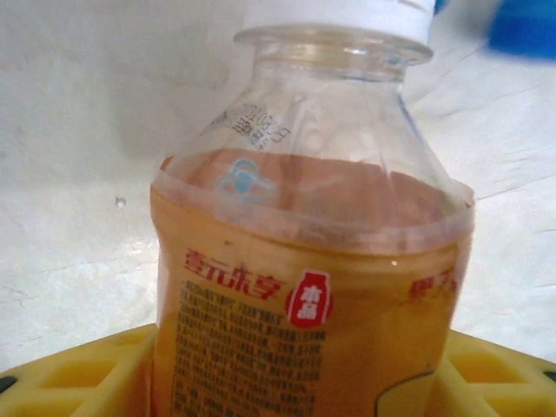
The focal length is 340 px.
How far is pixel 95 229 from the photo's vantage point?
0.145 m

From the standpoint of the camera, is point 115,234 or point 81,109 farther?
point 115,234

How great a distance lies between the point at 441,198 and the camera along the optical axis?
0.136 metres

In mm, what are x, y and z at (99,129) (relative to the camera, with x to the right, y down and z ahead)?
(-67, -31, 131)

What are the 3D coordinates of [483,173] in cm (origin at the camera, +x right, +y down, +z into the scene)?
(10.4, -1.8, 16.7)

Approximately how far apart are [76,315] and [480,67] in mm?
215

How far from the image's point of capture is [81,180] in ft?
0.450

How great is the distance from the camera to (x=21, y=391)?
5.7cm

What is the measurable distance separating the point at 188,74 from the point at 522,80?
0.147 m

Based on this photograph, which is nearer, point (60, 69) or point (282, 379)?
point (282, 379)

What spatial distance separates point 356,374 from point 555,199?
0.189 metres

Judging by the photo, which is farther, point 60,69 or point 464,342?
point 60,69

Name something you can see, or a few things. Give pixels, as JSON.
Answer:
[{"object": "white-capped orange-labelled bottle", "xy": [305, 287]}]

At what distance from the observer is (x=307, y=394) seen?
0.174 ft

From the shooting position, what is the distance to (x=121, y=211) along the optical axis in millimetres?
144

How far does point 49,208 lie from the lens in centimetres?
13.9

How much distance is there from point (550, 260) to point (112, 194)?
0.777 feet

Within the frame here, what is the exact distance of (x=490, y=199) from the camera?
17.3 centimetres
